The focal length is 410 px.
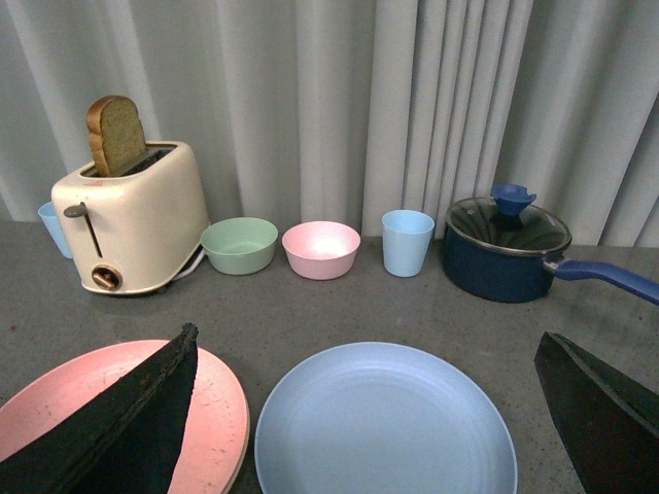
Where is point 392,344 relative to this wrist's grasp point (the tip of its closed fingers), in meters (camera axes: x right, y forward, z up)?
(0.061, 0.351, -0.079)

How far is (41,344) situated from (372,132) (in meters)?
0.529

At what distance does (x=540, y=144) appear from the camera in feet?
2.058

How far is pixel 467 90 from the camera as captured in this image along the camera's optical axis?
576mm

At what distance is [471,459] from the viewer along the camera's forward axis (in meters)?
0.362

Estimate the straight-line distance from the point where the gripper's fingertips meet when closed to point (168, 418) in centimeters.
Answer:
4.6

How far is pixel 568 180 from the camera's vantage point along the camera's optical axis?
684 millimetres

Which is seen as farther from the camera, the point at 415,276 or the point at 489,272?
the point at 415,276

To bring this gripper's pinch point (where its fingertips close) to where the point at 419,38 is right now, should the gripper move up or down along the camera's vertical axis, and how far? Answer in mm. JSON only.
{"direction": "up", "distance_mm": 308}

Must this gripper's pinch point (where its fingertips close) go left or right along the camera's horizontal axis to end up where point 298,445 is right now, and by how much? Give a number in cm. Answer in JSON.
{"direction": "left", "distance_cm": 3.7}

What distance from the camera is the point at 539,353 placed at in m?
0.100

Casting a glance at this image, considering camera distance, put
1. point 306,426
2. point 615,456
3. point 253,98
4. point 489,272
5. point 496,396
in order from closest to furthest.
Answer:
point 615,456, point 306,426, point 496,396, point 489,272, point 253,98

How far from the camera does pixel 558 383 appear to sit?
9.1 cm

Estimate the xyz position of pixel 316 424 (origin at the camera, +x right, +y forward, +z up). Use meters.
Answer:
(-0.013, 0.393, -0.166)

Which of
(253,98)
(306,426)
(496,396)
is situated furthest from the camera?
(253,98)

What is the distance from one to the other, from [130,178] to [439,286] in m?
0.441

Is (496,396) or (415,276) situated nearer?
(496,396)

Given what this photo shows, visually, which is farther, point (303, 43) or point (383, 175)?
point (383, 175)

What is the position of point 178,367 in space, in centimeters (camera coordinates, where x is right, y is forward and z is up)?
(-3.3, 8.8, -2.5)

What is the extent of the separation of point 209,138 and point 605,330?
0.652 metres

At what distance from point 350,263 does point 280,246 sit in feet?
0.452

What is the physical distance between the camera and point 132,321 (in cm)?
52.4

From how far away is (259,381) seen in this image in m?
0.445

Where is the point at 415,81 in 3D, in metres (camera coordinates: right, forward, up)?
(0.121, 0.580, 0.242)

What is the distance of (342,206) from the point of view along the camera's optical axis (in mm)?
709

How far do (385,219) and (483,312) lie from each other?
7.57 inches

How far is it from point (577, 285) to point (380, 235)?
310 millimetres
